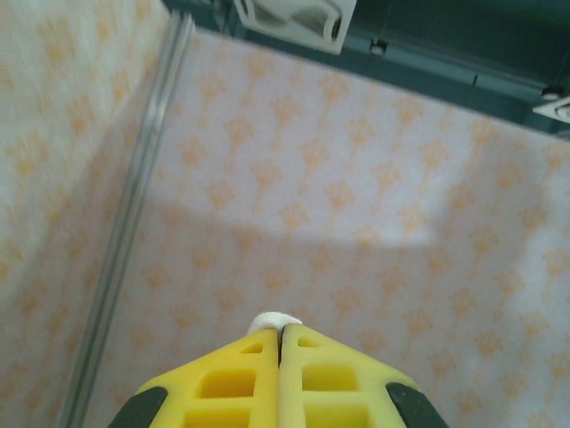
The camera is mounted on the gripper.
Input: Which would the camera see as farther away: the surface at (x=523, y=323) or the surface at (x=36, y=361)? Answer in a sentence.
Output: It would be the surface at (x=523, y=323).
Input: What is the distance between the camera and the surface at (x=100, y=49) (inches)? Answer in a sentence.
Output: It's 17.5 inches away.
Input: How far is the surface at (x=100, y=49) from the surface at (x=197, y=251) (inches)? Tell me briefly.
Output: Close to 14.2 inches.
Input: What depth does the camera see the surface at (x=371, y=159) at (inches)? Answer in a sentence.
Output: That's 25.4 inches.
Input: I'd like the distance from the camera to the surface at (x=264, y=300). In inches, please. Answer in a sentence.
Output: The surface at (x=264, y=300) sits about 26.1 inches away.
